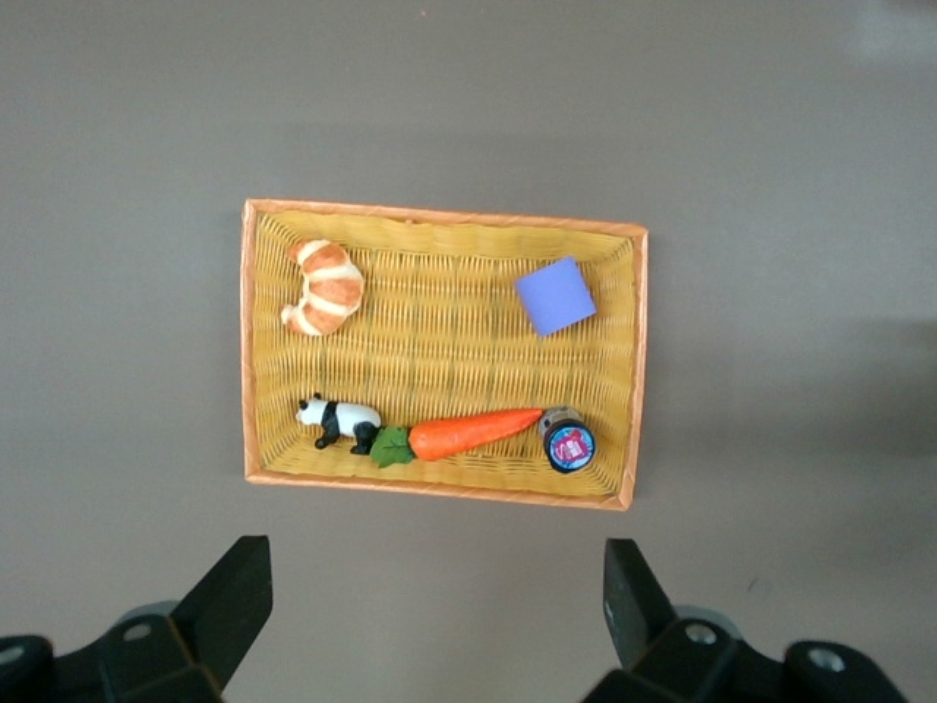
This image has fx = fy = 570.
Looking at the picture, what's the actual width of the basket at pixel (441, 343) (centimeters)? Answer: Approx. 27.8 cm
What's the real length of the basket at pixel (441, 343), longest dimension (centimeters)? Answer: Approx. 39.9 cm
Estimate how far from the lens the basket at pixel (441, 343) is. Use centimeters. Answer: Approx. 61.9 cm
